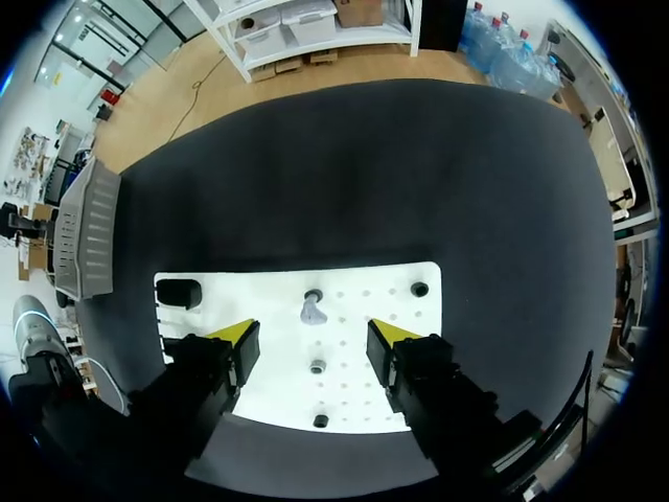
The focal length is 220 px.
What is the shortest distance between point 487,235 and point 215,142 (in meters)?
0.300

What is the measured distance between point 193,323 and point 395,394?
0.663 ft

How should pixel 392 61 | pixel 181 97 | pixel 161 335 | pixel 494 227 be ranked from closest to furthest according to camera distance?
pixel 494 227, pixel 161 335, pixel 392 61, pixel 181 97

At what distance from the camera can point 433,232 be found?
163 millimetres

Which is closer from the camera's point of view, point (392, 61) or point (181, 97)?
point (392, 61)

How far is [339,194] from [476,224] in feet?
0.403

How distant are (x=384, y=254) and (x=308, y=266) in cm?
6.2

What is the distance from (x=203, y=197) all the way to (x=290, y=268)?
0.129m

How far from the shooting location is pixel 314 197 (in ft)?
0.615

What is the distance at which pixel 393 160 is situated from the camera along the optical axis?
176 mm

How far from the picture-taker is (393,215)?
171 mm

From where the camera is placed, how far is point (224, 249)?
200mm

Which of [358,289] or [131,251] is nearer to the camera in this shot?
[358,289]

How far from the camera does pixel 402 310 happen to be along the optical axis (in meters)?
0.155

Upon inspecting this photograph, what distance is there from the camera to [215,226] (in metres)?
0.206

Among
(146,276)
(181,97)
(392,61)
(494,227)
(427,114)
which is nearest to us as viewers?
(494,227)

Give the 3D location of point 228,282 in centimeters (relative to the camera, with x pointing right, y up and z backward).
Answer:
(-8.4, -3.6, -18.7)

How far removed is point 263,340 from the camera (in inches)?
6.85

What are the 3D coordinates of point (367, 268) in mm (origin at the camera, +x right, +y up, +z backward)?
(35, -18, -164)

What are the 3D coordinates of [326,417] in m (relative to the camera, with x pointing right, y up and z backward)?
(0.005, -0.153, -0.151)

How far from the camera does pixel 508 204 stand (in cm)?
14.8

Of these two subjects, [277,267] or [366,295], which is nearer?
[366,295]

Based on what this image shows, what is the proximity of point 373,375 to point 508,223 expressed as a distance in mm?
179
